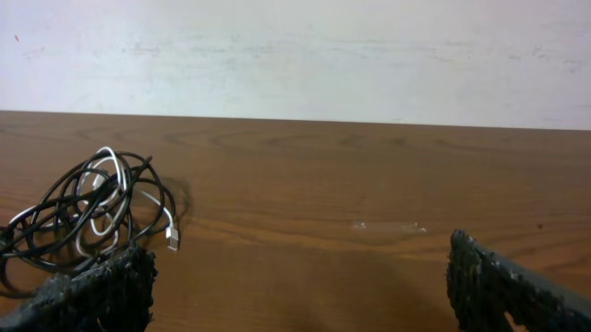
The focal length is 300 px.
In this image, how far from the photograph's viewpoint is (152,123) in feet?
2.068

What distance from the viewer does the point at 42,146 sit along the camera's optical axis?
55.5 centimetres

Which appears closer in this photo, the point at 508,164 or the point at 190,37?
the point at 508,164

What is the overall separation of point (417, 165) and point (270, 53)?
331 mm

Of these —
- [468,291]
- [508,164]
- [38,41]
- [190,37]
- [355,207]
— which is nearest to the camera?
[468,291]

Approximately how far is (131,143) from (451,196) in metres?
0.536

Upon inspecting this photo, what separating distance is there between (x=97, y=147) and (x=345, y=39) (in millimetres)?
489

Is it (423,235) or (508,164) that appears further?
(508,164)

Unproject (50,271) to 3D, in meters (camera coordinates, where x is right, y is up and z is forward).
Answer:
(-0.234, -0.103, 0.287)

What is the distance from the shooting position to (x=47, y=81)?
0.665 m

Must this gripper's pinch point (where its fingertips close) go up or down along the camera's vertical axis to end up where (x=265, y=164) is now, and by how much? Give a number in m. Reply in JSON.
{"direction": "up", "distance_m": 0.035}

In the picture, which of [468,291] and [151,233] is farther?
[151,233]

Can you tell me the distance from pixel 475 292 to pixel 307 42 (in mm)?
532

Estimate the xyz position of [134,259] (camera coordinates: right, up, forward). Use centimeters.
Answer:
(-4.7, -2.8, 8.8)

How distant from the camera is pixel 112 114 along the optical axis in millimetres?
680

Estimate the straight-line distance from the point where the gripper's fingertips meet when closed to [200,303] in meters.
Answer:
0.210

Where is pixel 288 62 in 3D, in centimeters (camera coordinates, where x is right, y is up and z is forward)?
(-0.8, 19.3, 56.4)

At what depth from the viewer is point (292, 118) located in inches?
24.33

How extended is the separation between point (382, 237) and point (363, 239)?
0.072 ft

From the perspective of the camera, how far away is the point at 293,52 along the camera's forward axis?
1.816 feet

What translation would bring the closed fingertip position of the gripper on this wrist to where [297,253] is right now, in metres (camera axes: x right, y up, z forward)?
(0.005, -0.058, 0.218)

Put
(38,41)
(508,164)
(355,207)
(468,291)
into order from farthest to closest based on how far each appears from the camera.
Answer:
(38,41)
(508,164)
(355,207)
(468,291)

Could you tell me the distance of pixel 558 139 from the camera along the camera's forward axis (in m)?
0.509

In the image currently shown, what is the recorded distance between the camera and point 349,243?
32.2 cm

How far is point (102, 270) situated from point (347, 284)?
0.240 metres

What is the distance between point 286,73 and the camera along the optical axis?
57.4 cm

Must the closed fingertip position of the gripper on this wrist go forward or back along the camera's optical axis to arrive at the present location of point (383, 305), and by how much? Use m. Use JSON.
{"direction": "forward", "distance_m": 0.164}
